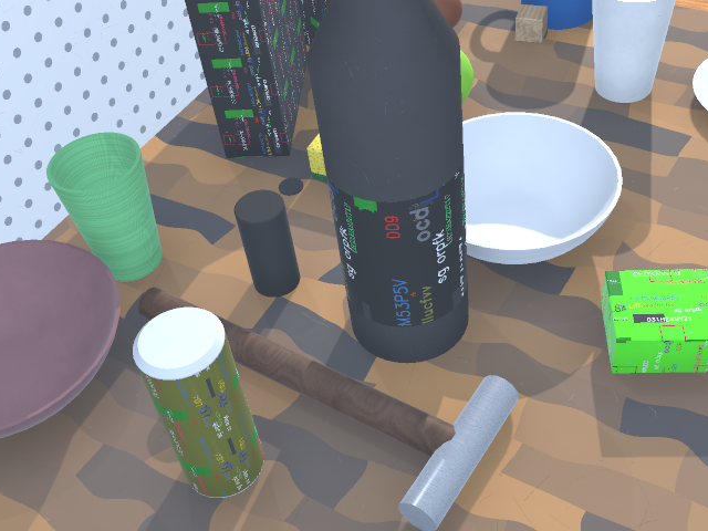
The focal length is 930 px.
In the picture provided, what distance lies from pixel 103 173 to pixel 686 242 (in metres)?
0.46

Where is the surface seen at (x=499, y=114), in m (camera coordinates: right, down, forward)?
(0.121, -0.126, 0.775)

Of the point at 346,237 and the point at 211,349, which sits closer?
the point at 211,349

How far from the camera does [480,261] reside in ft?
2.40

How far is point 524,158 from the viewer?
0.78m

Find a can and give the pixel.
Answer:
[200, 399]

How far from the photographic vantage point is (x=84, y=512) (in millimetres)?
612

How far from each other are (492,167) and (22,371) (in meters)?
0.41

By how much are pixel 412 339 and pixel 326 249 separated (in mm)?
142

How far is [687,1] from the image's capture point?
219.0cm

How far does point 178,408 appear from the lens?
53.4cm

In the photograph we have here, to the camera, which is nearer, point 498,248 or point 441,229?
point 441,229

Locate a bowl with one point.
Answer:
[1,340]

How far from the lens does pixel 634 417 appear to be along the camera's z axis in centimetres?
61.6

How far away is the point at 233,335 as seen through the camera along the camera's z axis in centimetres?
67.2

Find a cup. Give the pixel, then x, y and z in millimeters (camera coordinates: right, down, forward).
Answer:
(110,207), at (-181, -43, 693)

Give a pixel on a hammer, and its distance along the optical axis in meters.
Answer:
(377,412), 0.613 meters

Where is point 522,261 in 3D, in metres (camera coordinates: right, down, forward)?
(0.124, -0.003, 0.683)

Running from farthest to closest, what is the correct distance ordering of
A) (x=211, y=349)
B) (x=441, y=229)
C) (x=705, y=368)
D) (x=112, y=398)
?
1. (x=112, y=398)
2. (x=705, y=368)
3. (x=441, y=229)
4. (x=211, y=349)

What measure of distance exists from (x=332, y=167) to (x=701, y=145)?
1.288 ft

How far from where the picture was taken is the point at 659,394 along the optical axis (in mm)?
627
